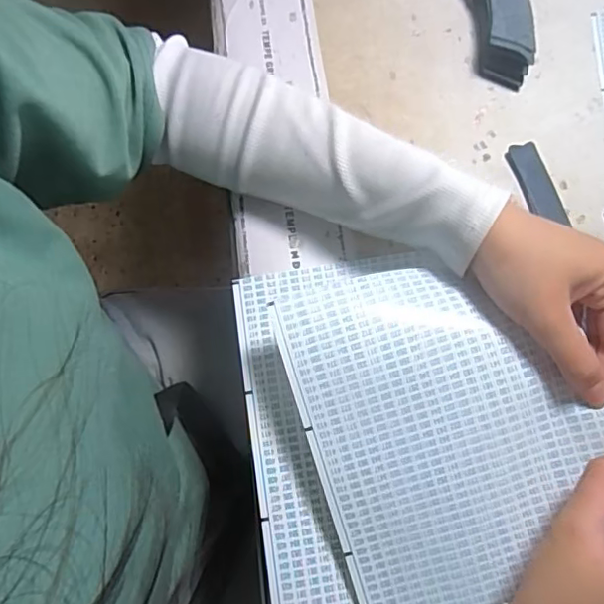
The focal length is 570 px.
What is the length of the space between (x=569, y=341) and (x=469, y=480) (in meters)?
0.09

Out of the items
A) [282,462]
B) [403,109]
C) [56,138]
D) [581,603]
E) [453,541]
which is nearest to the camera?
[581,603]

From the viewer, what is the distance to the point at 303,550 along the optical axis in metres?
0.32

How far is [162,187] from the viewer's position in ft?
4.22

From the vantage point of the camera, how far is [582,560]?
241 millimetres

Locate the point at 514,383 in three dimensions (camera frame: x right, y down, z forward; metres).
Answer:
(0.109, 0.041, 0.292)

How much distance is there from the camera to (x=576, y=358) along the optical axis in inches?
10.67

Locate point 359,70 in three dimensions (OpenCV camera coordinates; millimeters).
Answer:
(41, -165, 394)

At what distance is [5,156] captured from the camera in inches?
10.25

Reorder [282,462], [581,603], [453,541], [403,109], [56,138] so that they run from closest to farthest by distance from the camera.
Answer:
[581,603], [56,138], [453,541], [282,462], [403,109]

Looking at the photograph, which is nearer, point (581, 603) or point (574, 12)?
point (581, 603)

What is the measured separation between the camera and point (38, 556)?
0.20 metres

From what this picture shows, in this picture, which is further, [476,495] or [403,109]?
[403,109]

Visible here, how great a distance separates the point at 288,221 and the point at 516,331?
15.3 cm

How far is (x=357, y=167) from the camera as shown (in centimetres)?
30.4

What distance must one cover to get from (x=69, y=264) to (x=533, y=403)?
0.786ft

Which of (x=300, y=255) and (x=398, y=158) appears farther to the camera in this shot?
(x=300, y=255)

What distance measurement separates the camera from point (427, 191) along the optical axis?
0.945 ft

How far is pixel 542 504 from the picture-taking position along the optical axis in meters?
0.30

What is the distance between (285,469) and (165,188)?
1.06 meters

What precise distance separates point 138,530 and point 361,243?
0.663 ft

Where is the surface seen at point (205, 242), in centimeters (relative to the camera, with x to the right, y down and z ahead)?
(-21.7, -13.8, 130.3)

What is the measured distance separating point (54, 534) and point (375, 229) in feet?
0.69
